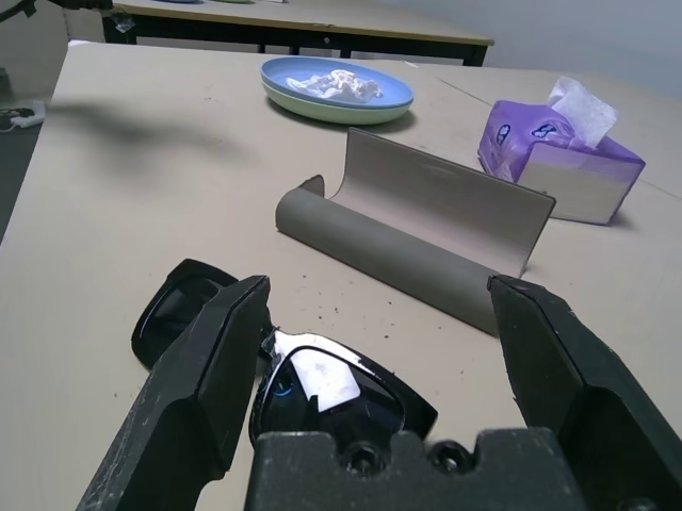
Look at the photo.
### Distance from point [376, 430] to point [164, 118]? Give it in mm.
Approx. 367 mm

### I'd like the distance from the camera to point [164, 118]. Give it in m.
Approx. 0.405 m

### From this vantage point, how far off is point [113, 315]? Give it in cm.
Approx. 19.5 cm

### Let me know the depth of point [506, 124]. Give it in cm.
Approx. 38.4 cm

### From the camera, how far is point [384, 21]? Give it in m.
Approx. 1.408 m

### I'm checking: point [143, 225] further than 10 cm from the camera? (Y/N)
Y

